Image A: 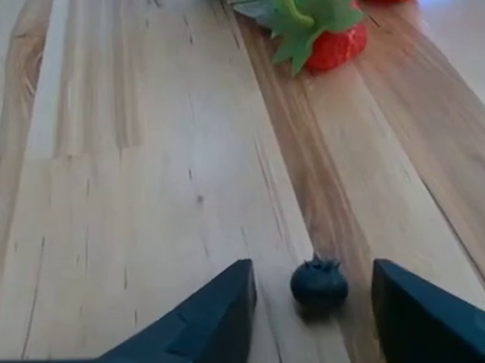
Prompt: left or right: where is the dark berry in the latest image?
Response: Right

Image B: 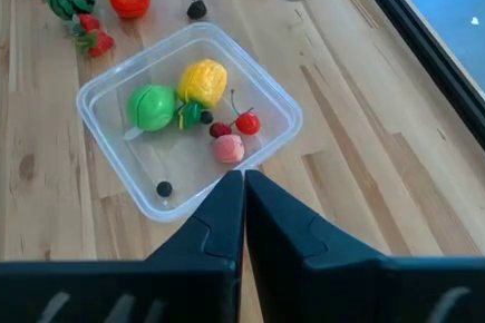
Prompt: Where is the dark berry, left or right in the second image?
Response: Left

